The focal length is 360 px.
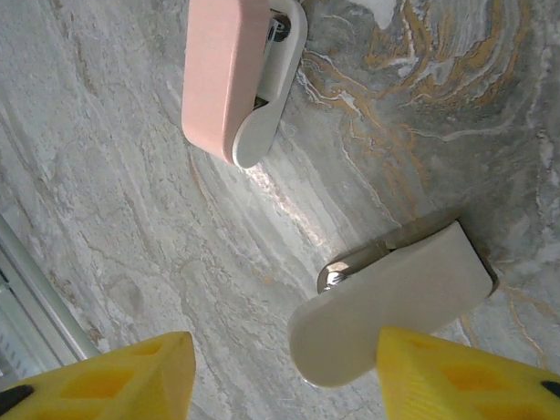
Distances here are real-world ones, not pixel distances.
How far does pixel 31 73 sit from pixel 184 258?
165mm

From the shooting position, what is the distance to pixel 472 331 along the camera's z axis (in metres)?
0.131

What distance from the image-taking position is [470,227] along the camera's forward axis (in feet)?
0.406

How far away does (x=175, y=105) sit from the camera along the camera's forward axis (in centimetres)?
17.8

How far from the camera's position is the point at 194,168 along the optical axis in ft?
0.593

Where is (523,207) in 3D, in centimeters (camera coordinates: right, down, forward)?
(7.9, -0.1, 11.4)

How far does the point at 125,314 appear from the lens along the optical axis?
9.47 inches

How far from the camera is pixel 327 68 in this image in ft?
0.447

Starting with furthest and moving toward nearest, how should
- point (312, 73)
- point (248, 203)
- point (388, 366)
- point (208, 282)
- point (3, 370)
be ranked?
point (3, 370) > point (208, 282) > point (248, 203) > point (312, 73) > point (388, 366)

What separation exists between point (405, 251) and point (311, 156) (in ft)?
0.192

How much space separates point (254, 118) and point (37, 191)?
21.3 cm

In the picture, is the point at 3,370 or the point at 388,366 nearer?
the point at 388,366

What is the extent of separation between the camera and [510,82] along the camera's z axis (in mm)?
109

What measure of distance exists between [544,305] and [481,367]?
0.068 meters

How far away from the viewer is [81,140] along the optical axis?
223 mm

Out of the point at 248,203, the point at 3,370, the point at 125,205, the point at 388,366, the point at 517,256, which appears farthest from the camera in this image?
the point at 3,370

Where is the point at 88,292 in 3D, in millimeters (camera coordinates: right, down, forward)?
(-139, 60, 258)

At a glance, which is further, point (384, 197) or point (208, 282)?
point (208, 282)

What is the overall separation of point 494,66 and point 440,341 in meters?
0.086

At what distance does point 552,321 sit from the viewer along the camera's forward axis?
11.7cm

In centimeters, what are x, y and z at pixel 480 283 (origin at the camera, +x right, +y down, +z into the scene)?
(5.8, 2.1, 10.3)

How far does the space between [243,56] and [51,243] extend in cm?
23.6

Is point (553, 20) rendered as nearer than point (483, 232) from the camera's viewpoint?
Yes
